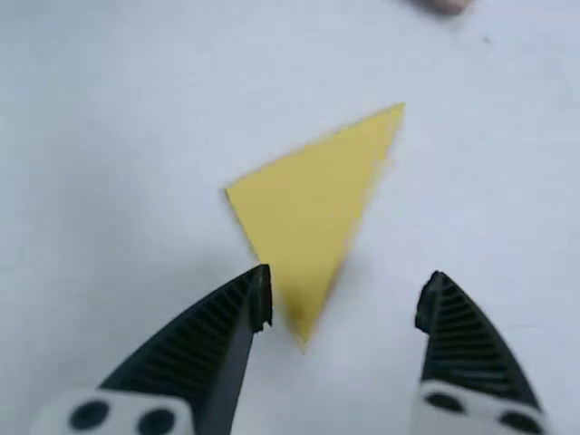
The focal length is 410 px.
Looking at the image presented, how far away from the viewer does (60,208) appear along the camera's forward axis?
165mm

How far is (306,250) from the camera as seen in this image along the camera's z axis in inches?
6.63

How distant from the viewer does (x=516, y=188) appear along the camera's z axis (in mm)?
156

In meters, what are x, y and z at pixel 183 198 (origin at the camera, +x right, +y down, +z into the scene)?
(-0.045, -0.008, 0.161)

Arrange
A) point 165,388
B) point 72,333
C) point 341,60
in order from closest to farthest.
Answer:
point 165,388 < point 341,60 < point 72,333

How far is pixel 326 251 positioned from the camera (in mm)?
168

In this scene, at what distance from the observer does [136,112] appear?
15.4cm

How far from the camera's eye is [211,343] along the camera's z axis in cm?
9.5

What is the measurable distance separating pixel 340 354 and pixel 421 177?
83mm

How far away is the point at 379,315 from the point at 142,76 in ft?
0.433

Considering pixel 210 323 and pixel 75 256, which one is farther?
pixel 75 256

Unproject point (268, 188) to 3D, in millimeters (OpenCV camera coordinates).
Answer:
(-12, -12, 162)

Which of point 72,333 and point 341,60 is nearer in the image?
point 341,60

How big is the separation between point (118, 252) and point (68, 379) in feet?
0.233

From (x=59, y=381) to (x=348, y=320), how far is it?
137 millimetres

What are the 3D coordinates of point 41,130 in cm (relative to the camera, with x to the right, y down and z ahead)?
(-9.9, -3.4, 15.7)

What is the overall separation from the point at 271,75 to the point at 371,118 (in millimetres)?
40

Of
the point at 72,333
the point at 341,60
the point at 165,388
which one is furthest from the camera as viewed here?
the point at 72,333

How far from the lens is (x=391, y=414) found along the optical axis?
7.14 inches

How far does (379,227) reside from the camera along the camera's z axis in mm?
163

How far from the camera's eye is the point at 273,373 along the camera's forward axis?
0.181 meters

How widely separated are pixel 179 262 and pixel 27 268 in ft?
0.219

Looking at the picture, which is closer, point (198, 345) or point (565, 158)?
point (198, 345)
